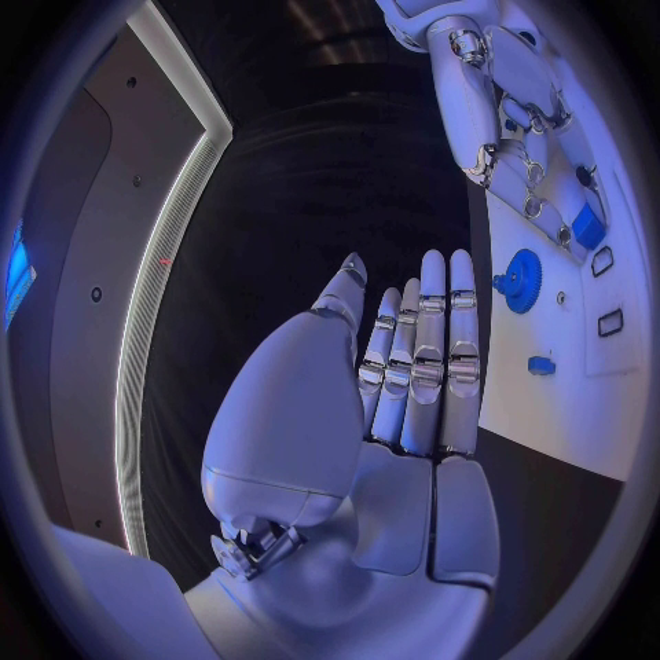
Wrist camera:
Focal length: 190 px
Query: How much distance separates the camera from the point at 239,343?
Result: about 26.6 in
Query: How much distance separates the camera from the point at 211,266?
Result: about 33.0 in
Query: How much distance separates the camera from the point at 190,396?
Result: about 27.6 in
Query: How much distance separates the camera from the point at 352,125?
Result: about 29.7 in
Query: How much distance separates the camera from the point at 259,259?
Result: about 29.0 in
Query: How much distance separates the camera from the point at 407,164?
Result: about 24.6 in
